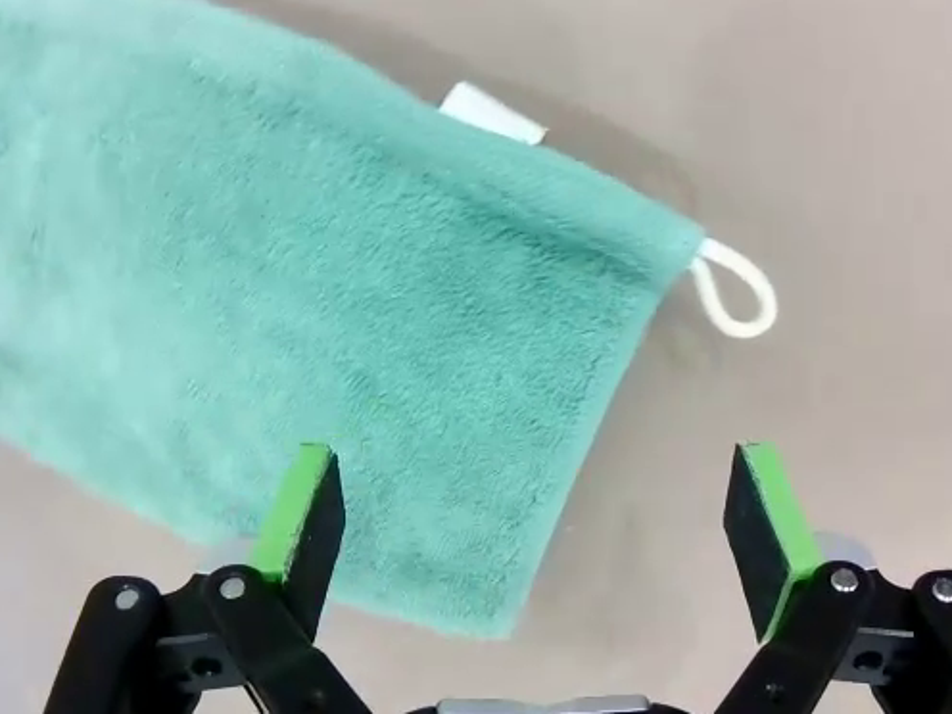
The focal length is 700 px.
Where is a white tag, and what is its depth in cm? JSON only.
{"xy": [492, 114], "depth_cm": 20.9}
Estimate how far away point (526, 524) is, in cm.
23.0
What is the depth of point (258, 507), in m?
0.23
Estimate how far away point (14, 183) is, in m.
0.21
